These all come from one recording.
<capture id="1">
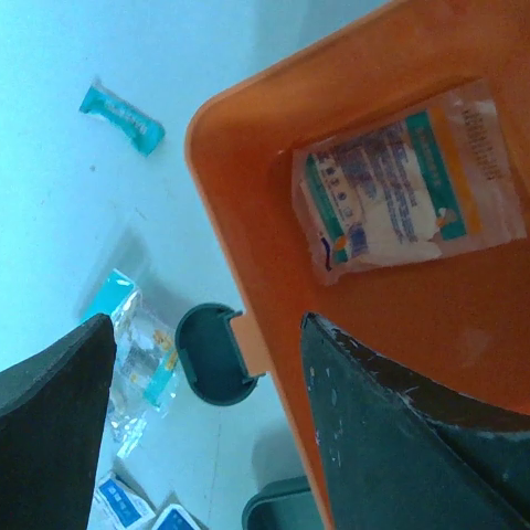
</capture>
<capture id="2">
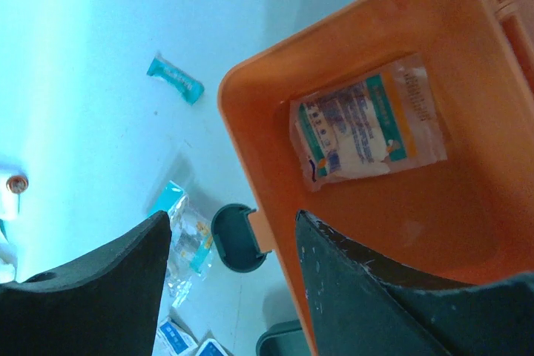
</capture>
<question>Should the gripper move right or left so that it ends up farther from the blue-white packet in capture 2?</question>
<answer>right</answer>
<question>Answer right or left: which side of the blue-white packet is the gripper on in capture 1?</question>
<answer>right</answer>
